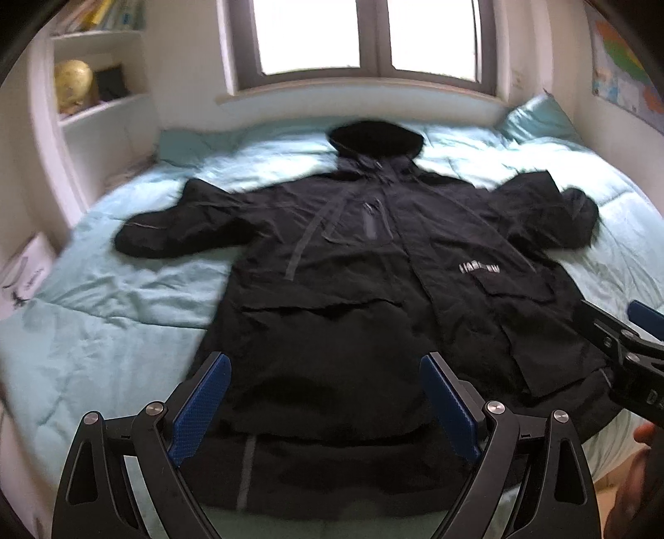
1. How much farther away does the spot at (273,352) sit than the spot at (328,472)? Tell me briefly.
It's 7.4 cm deeper.
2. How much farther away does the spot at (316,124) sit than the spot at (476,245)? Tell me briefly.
It's 50.4 cm deeper.
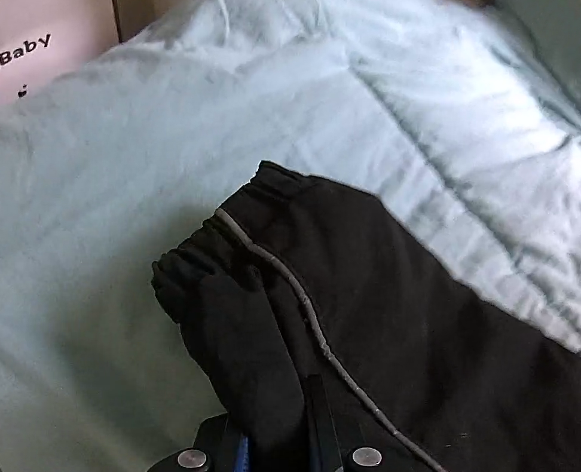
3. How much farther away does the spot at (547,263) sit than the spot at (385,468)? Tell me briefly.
It's 15.5 cm deeper.
